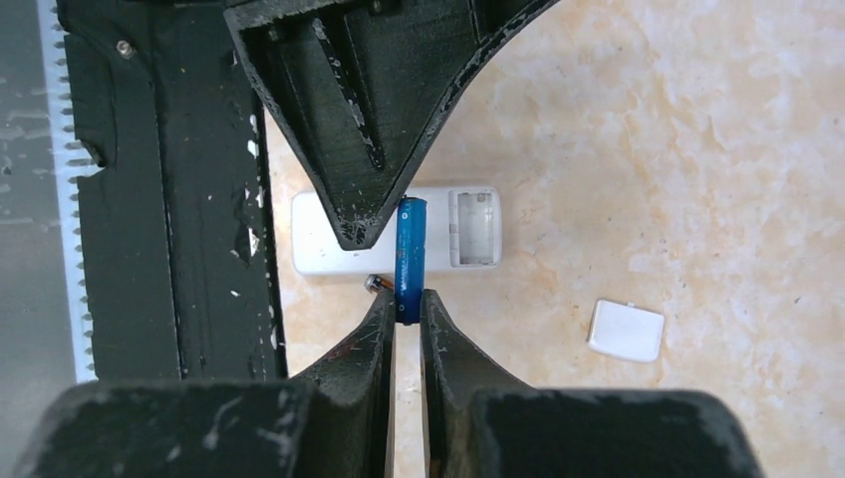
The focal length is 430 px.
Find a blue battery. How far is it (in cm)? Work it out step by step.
Pixel: (412, 206)
Opposite edges: (407, 325), (412, 198)
Size in the image = √((412 - 407)² + (325 - 198)²) = 127 px
Real size ≈ 4.2 cm
Distance = focal length · real size / size in the image = 430 · 4.2 / 127 = 14.2 cm
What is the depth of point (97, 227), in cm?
27.0
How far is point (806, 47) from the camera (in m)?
0.301
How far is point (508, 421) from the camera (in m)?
0.032
